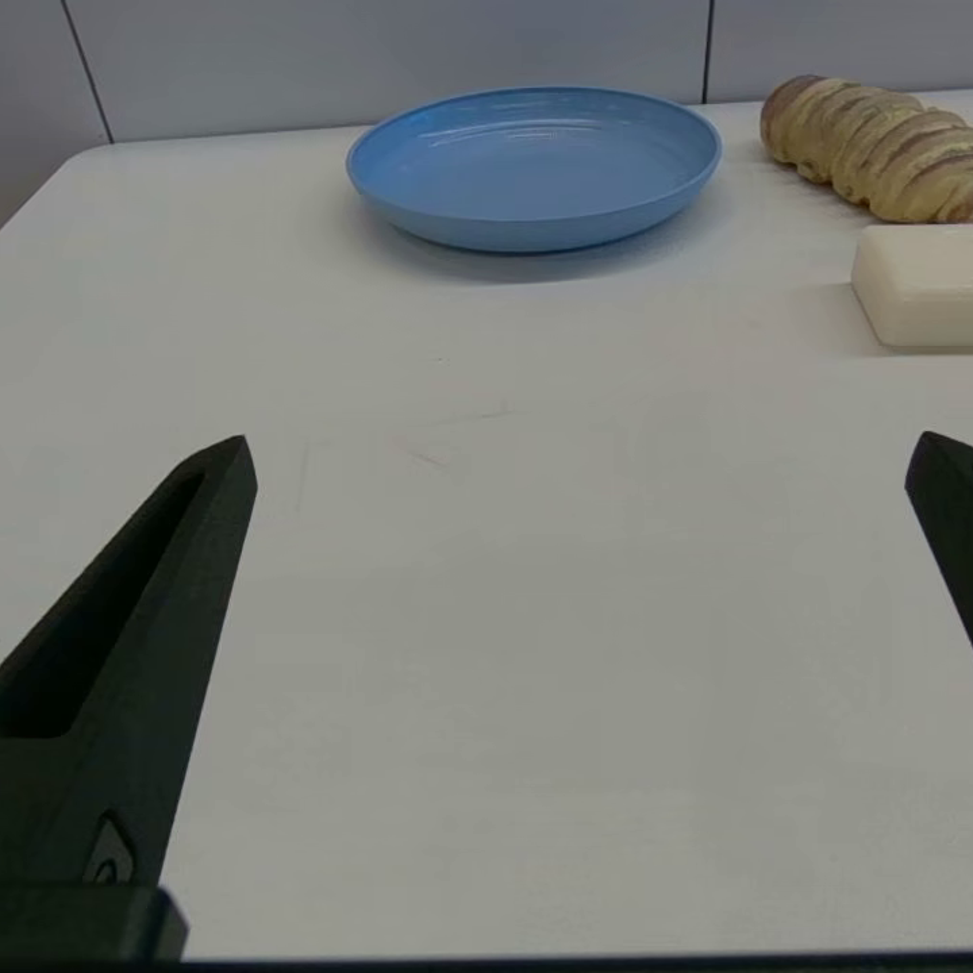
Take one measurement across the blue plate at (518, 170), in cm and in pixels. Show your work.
Actual size: about 19.6 cm
Edges: (352, 178), (716, 161)
Apparent size = sqrt((716 - 352)^2 + (178 - 161)^2) = 364 px
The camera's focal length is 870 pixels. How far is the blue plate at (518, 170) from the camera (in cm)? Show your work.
Distance from the camera = focal length * actual size / apparent size = 870 * 19.6 / 364 = 46.8 cm
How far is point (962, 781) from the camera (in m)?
0.21
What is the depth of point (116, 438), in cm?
33.8
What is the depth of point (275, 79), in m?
0.58
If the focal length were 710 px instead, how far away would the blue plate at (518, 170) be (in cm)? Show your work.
Distance from the camera = focal length * actual size / apparent size = 710 * 19.6 / 364 = 38.2 cm
